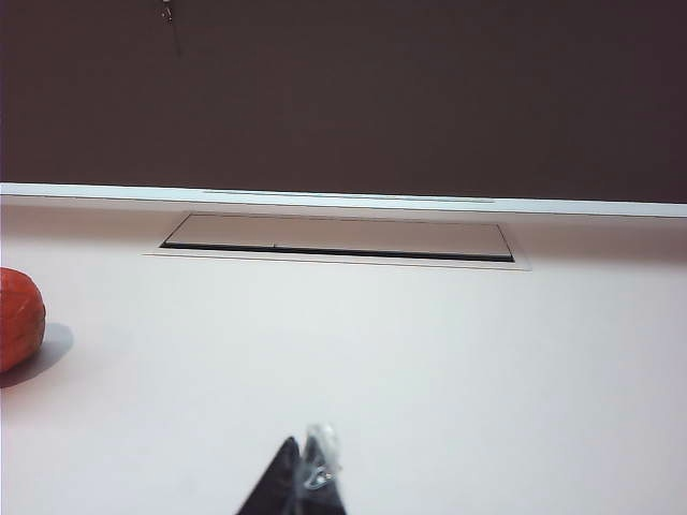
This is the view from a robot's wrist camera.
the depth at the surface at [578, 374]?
34.8 cm
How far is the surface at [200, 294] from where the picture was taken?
43.8 cm
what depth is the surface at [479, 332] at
39.2 cm
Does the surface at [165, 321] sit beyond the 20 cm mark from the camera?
Yes
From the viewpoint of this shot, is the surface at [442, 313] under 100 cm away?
Yes
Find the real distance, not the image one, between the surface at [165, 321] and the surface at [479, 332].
25.5 cm
